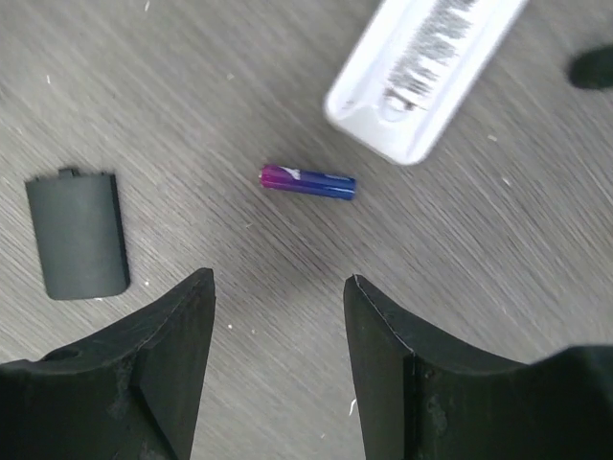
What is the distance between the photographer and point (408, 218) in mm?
199

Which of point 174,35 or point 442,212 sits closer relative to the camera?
point 174,35

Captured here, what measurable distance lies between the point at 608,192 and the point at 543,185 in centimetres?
3.3

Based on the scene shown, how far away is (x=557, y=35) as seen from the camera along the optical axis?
18.9 cm

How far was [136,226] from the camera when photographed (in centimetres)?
18.8

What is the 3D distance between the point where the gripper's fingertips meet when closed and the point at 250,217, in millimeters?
51

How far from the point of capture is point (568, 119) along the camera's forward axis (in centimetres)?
19.7

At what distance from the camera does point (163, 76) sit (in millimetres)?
176

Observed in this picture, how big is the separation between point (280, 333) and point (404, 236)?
0.077m

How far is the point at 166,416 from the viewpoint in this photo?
85 millimetres

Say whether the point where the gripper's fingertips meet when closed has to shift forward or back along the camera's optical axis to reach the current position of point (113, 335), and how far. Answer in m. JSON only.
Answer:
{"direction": "back", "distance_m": 0.067}

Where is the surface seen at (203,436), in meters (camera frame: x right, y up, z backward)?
(-0.054, -0.108, -0.212)

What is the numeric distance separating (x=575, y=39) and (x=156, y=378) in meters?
0.218

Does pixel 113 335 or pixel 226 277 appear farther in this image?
pixel 226 277

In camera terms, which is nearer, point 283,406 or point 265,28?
point 265,28

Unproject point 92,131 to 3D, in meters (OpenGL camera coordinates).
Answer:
(-0.095, 0.043, -0.178)

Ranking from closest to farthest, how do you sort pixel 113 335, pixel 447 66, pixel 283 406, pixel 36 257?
1. pixel 113 335
2. pixel 447 66
3. pixel 36 257
4. pixel 283 406

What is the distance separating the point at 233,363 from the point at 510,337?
142mm

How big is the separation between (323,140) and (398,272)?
74 mm

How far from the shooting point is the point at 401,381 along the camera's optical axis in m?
0.074

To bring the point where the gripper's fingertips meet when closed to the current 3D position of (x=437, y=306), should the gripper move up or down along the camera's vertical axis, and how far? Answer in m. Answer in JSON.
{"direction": "down", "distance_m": 0.021}

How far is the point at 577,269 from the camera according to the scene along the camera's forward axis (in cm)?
21.3

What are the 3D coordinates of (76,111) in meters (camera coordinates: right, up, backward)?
(-0.101, 0.052, -0.176)

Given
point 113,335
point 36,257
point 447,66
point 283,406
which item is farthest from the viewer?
point 283,406

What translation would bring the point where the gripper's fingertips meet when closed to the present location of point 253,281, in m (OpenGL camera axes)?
(-0.015, -0.007, -0.049)

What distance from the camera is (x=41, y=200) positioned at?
17.6 cm

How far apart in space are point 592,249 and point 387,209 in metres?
0.107
